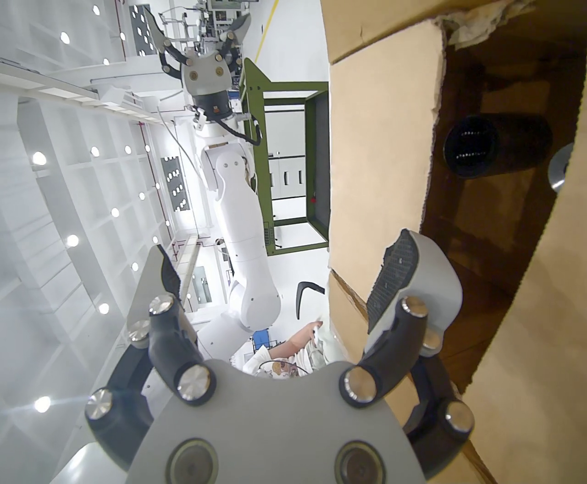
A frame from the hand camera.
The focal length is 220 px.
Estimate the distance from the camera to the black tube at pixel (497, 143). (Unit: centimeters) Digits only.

14.7

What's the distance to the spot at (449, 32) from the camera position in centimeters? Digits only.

9.7

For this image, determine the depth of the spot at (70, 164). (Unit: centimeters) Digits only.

403.1

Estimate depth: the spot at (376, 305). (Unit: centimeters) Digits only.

8.9

